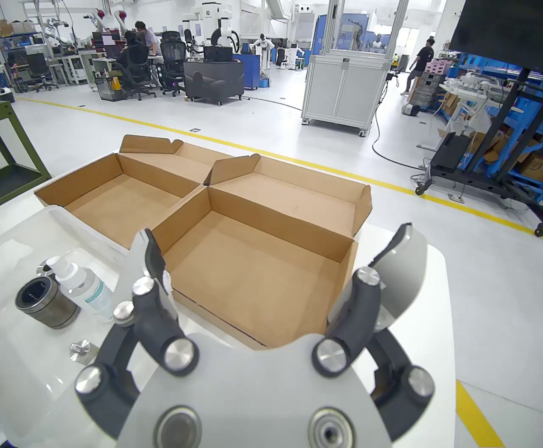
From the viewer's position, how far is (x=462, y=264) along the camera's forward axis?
3.768ft

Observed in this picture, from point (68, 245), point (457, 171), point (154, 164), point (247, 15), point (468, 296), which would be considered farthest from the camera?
point (247, 15)

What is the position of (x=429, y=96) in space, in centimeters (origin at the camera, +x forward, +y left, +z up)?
(363.4, -318.3, 227.3)

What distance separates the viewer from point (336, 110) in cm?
254.8

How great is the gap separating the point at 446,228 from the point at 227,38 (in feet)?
12.47

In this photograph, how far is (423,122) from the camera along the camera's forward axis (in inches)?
132.10

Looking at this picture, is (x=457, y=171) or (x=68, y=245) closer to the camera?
(x=68, y=245)

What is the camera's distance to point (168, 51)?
11.648 feet

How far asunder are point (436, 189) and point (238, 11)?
216.23 inches

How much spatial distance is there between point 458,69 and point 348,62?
3.19 metres

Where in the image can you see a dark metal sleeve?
(37,301)

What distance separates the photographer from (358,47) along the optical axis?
2.18m

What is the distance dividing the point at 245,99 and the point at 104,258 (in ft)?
13.51

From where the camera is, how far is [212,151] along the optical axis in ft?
2.31

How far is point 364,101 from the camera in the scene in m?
2.36

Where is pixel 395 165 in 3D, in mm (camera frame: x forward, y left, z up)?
(2089, -1388, 527)

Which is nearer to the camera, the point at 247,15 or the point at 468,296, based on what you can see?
the point at 468,296

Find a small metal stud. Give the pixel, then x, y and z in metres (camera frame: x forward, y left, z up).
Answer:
[82,350], at (0.232, 0.223, -0.166)

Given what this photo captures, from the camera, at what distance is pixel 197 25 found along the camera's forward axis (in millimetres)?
3458

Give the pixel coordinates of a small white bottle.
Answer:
(79, 285)
